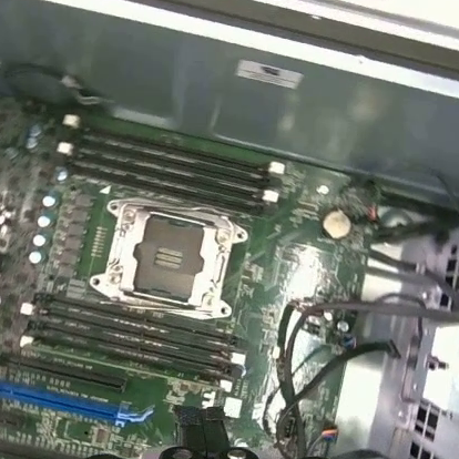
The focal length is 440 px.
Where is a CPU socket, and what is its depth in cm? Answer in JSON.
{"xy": [169, 258], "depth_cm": 31.4}
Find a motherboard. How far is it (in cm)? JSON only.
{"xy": [124, 262], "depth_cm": 30.8}
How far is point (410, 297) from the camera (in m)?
0.335
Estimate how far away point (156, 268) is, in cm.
31.4
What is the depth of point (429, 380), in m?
0.238
